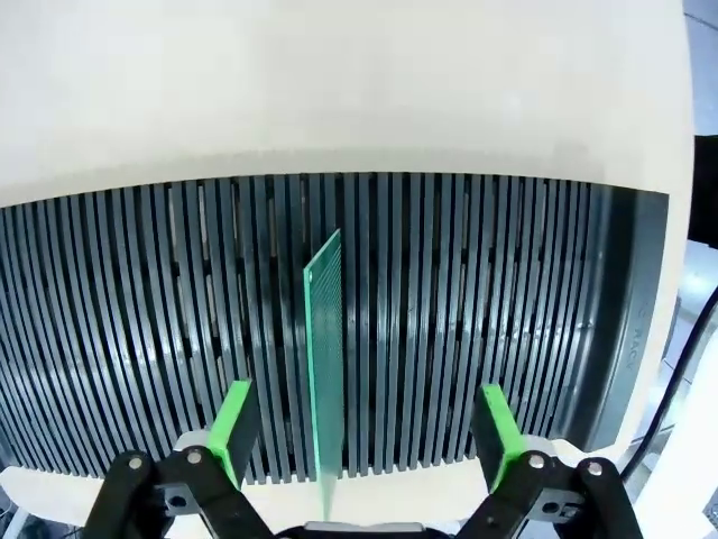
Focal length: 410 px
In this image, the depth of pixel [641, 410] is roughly 300 mm.
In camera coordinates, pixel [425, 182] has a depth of 185 mm.
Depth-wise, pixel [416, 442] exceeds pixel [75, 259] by 60 mm.
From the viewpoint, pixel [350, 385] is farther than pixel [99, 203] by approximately 47 mm.
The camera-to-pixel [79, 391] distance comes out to 186 mm.
